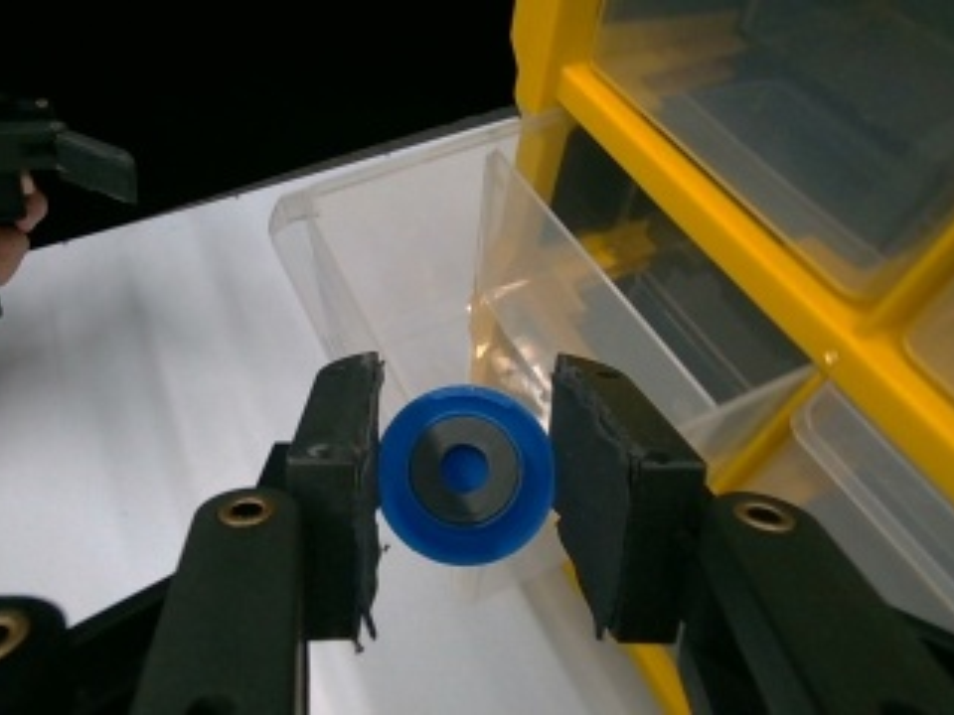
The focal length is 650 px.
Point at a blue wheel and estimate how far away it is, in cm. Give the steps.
Location: (466, 472)
Opposite edges: (466, 385), (466, 564)
Apparent span = 564 - 385 = 179 px
True span: about 2.4 cm
Depth = focal length * true span / apparent span = 650 * 2.4 / 179 = 8.7 cm
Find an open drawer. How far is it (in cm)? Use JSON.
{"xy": [397, 254], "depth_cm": 23.1}
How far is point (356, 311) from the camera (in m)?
0.173
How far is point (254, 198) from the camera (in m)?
0.491
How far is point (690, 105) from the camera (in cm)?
16.9
